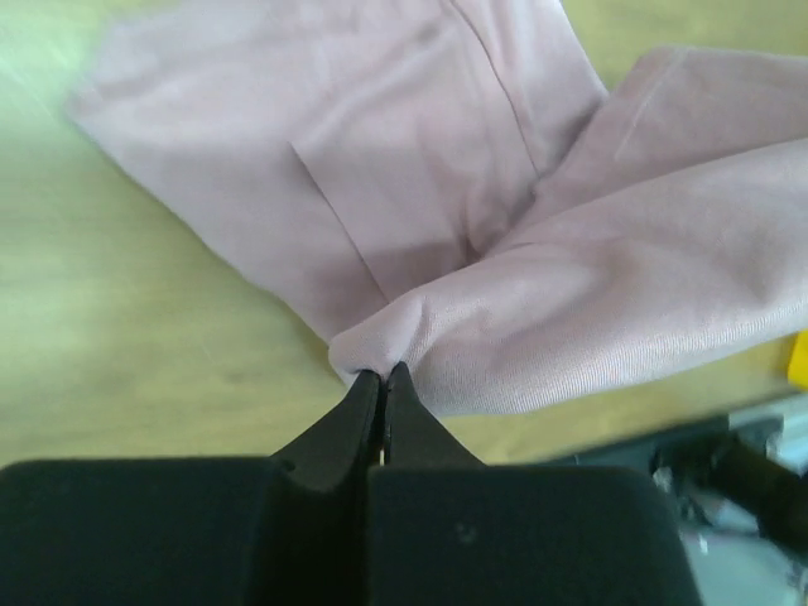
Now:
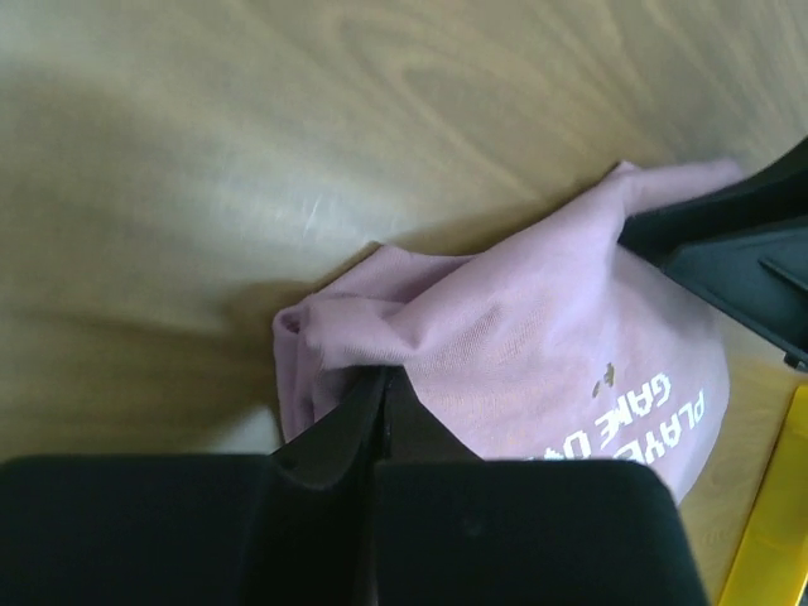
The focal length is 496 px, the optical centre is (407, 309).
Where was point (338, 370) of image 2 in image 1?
moved
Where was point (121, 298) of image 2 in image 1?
out of view
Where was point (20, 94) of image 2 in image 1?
out of view
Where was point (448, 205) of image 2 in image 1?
out of view
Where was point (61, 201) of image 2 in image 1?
out of view
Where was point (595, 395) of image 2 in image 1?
out of view
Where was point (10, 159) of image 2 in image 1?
out of view
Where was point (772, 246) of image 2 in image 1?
out of view
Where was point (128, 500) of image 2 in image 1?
on the gripper
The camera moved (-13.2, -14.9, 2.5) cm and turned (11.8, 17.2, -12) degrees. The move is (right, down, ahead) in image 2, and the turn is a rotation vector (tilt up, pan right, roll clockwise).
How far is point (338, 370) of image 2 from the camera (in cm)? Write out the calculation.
Match in image 1: it moved, so can't triangulate
Depth by eye ≈ 13.4 cm
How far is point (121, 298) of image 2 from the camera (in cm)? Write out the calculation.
Match in image 1: out of view, so can't triangulate
Depth by eye ≈ 11.3 cm
